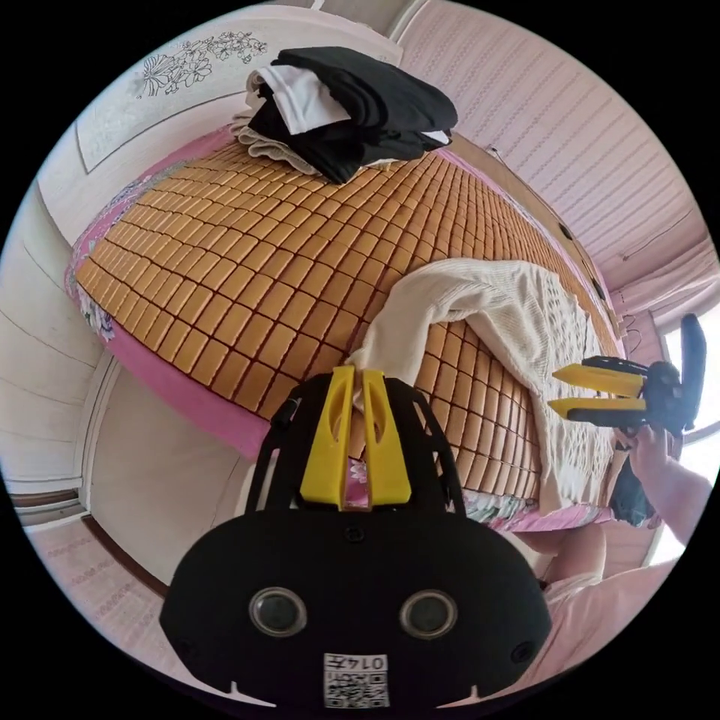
> i need the depth for pixel (316, 196)
Give it in cm. A rough figure will do.
21
> Tell me which of pixel (289, 547) and pixel (338, 313) sits nearer to the lens.
pixel (289, 547)
> Is pixel (270, 301) at less than 30 cm from the camera? Write 1 for yes and 0 for no.
1
> Estimate the camera's range to pixel (329, 293). Give it in cm. A rough figure will do.
18
